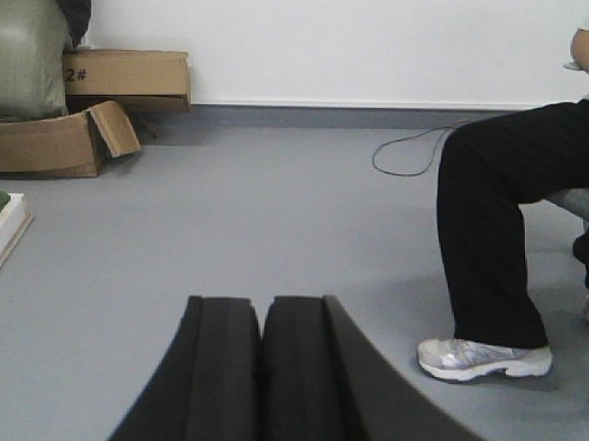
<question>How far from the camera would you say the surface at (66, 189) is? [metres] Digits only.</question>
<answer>2.08</answer>
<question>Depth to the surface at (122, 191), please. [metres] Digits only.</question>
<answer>2.08</answer>
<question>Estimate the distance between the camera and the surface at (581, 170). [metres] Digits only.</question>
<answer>1.29</answer>
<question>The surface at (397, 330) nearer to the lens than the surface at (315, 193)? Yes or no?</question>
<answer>Yes.</answer>
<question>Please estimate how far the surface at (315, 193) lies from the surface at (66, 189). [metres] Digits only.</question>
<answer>0.90</answer>
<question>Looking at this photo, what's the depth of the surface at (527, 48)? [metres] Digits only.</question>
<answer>2.54</answer>
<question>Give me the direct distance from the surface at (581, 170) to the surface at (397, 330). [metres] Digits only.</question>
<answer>0.57</answer>
